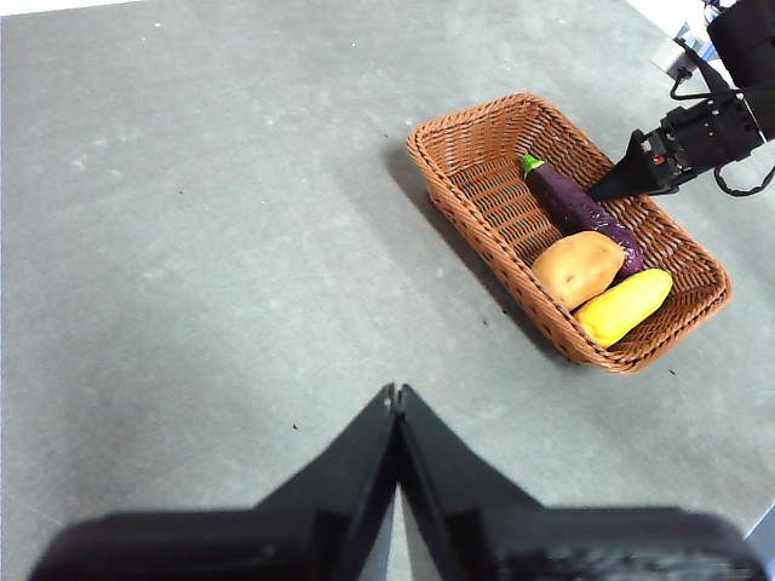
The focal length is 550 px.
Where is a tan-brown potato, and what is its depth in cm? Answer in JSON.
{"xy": [578, 268], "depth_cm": 47.1}
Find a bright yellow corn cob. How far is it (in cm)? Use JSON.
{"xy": [624, 306], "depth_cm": 46.0}
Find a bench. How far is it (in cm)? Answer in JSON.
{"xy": [207, 242], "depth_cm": 47.2}
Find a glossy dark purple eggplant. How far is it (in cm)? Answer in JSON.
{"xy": [581, 210], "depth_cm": 53.2}
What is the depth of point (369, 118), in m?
0.616
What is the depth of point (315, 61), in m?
0.649
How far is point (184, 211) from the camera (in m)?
0.484
